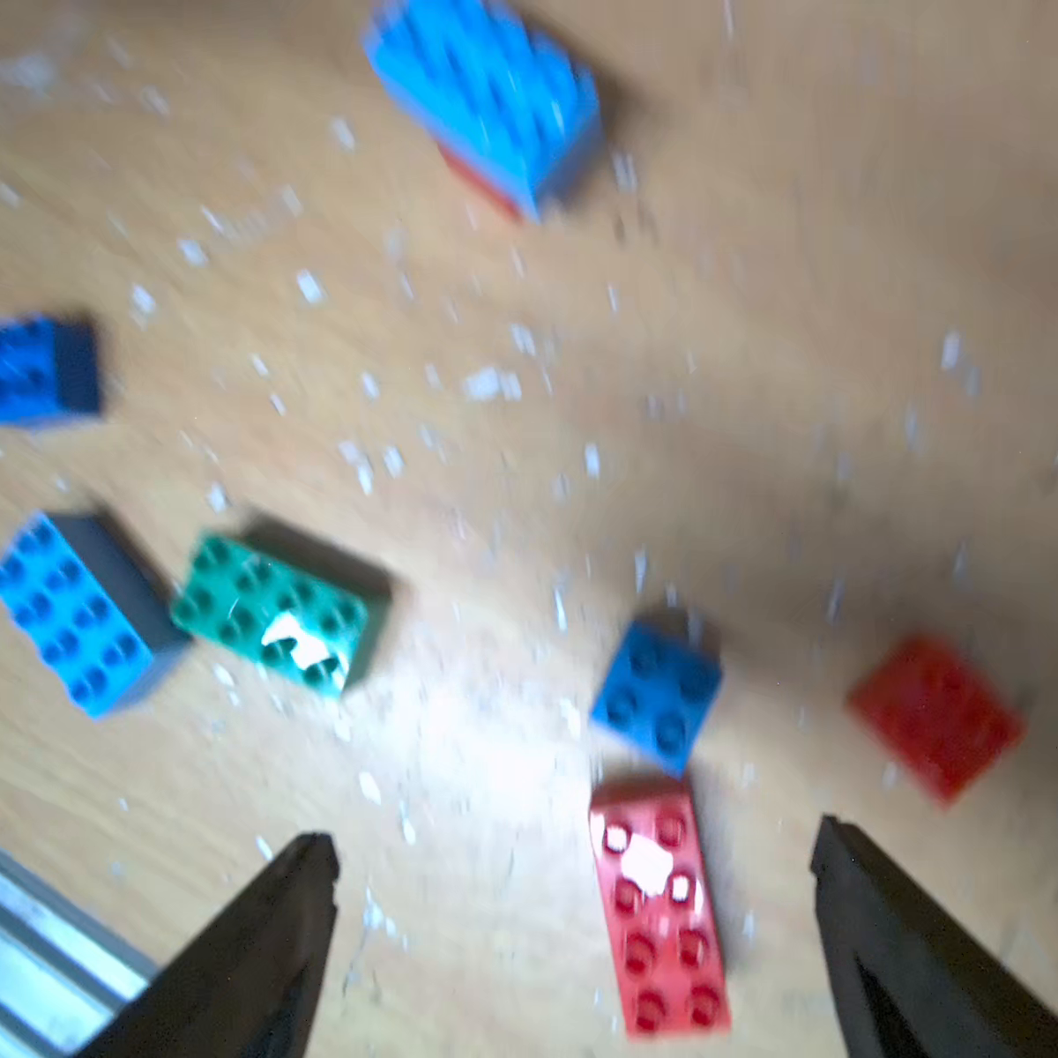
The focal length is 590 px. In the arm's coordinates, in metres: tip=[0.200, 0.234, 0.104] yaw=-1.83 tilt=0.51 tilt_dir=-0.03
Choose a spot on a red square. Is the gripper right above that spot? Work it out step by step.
Red square: at (929, 703)
Where the gripper would land: (599, 714)
Error right in the picture ≈ 0.094 m
Error up in the picture ≈ 0.006 m
Picture right, in the arm's axes = (cos(yaw), sin(yaw)) = (cos(-1.83), sin(-1.83)) = (-0.256, -0.967)
Picture up, in the arm's axes = (-sin(yaw), cos(yaw)) = (0.967, -0.256)
Move = error right · picture right + error up · picture up = 0.094 · (-0.256, -0.967) + 0.006 · (0.967, -0.256) = (-0.018, -0.092) m
Goal = tip + move = (0.200, 0.234) + (-0.018, -0.092) = (0.182, 0.142) m
Length of the move = √((-0.018)² + (-0.092)²) = 0.094 m
Lined up (within 0.02 m)? 0.094 ≥ 0.02, so no
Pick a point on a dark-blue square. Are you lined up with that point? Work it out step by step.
Dark-blue square: at (652, 703)
Where the gripper would land: (599, 714)
Error right in the picture ≈ 0.017 m
Error up in the picture ≈ 0.003 m
Picture right, in the arm's axes = (cos(yaw), sin(yaw)) = (cos(-1.83), sin(-1.83)) = (-0.256, -0.967)
Picture up, in the arm's axes = (-sin(yaw), cos(yaw)) = (0.967, -0.256)
Move = error right · picture right + error up · picture up = 0.017 · (-0.256, -0.967) + 0.003 · (0.967, -0.256) = (-0.001, -0.017) m
Goal = tip + move = (0.200, 0.234) + (-0.001, -0.017) = (0.199, 0.217) m
Length of the move = √((-0.001)² + (-0.017)²) = 0.017 m
Lined up (within 0.02 m)? 0.017 < 0.02, so yes
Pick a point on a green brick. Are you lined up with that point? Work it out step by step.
Green brick: at (300, 626)
Where the gripper would land: (599, 714)
Error right in the picture ≈ -0.096 m
Error up in the picture ≈ 0.022 m
Picture right, in the arm's axes = (cos(yaw), sin(yaw)) = (cos(-1.83), sin(-1.83)) = (-0.256, -0.967)
Picture up, in the arm's axes = (-sin(yaw), cos(yaw)) = (0.967, -0.256)
Move = error right · picture right + error up · picture up = -0.096 · (-0.256, -0.967) + 0.022 · (0.967, -0.256) = (0.046, 0.087) m
Goal = tip + move = (0.200, 0.234) + (0.046, 0.087) = (0.246, 0.321) m
Length of the move = √(0.046² + 0.087²) = 0.098 m
Lined up (within 0.02 m)? 0.098 ≥ 0.02, so no
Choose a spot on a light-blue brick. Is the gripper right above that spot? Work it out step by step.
Light-blue brick: at (482, 78)
Where the gripper would land: (599, 714)
Error right in the picture ≈ -0.032 m
Error up in the picture ≈ 0.170 m
Picture right, in the arm's axes = (cos(yaw), sin(yaw)) = (cos(-1.83), sin(-1.83)) = (-0.256, -0.967)
Picture up, in the arm's axes = (-sin(yaw), cos(yaw)) = (0.967, -0.256)
Move = error right · picture right + error up · picture up = -0.032 · (-0.256, -0.967) + 0.170 · (0.967, -0.256) = (0.173, -0.013) m
Goal = tip + move = (0.200, 0.234) + (0.173, -0.013) = (0.373, 0.221) m
Length of the move = √(0.173² + (-0.013)²) = 0.173 m
Lined up (within 0.02 m)? 0.173 ≥ 0.02, so no
